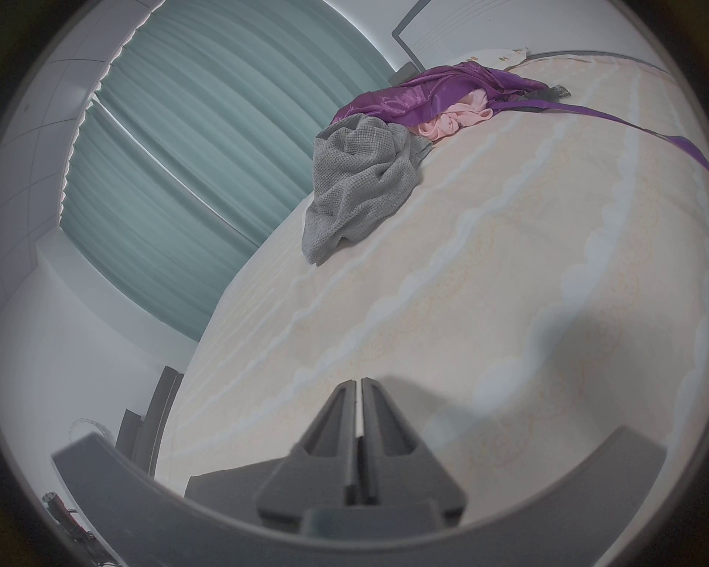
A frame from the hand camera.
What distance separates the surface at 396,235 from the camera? 16.8 cm
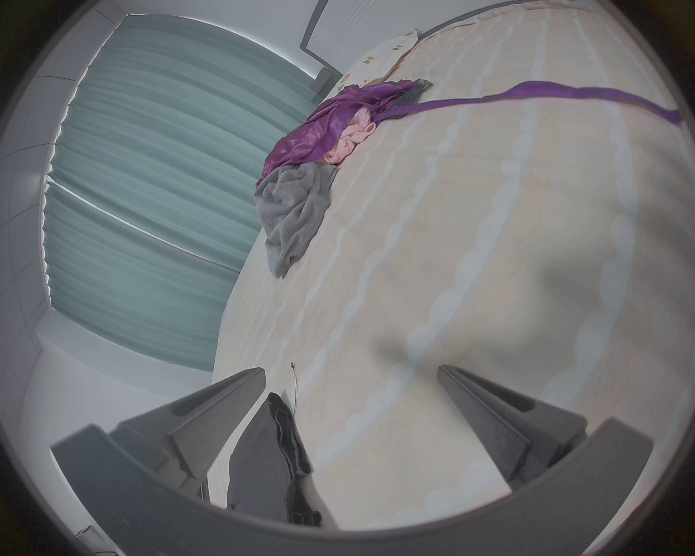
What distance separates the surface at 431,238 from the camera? 13.0 cm
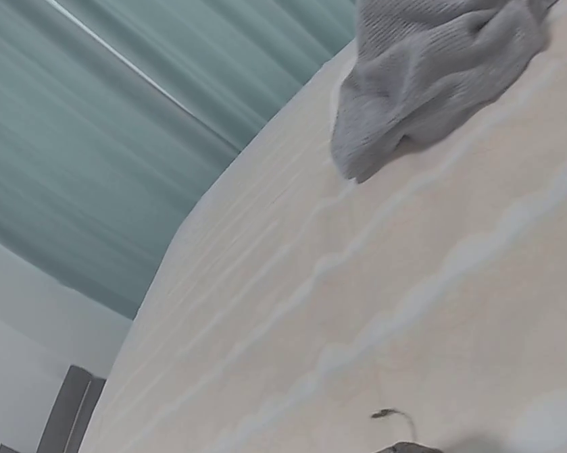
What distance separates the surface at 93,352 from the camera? 222.7 cm
